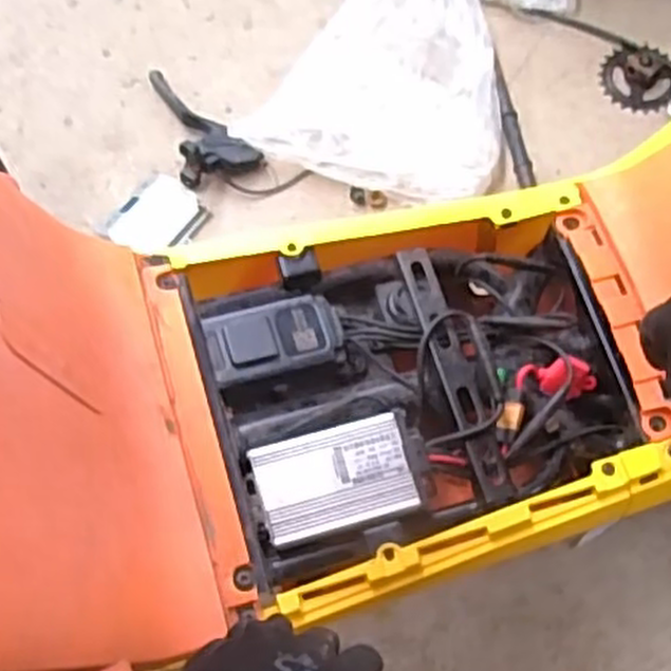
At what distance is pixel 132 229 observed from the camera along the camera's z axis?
0.849 metres

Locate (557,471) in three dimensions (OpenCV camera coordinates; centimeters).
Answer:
(16.3, 10.0, 58.4)

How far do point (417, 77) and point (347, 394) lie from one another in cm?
46.6

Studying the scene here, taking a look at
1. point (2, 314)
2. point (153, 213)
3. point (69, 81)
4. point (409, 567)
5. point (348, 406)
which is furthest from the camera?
point (69, 81)

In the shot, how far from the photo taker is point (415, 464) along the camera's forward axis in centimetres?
54.9

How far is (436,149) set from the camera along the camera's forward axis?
2.848 feet

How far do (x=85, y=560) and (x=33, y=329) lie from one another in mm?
114

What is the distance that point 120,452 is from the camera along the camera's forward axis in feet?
1.549

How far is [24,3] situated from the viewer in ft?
3.293

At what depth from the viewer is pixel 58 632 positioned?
36.0 centimetres

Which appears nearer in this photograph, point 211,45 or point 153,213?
point 153,213

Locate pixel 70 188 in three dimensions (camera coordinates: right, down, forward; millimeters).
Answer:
(-263, -142, 901)

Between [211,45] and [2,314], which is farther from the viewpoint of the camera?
[211,45]

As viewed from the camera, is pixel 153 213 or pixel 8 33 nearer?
pixel 153 213

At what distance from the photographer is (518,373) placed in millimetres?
589

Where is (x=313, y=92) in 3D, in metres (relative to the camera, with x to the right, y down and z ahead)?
(-0.019, -0.252, 0.932)

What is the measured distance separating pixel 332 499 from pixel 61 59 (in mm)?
652

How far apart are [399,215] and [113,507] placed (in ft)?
1.145

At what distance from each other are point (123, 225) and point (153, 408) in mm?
371

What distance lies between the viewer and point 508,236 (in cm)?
70.3

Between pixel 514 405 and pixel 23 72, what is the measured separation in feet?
2.224

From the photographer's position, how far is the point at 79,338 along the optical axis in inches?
18.94

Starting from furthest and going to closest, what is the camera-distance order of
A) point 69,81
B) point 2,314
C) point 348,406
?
point 69,81 → point 348,406 → point 2,314
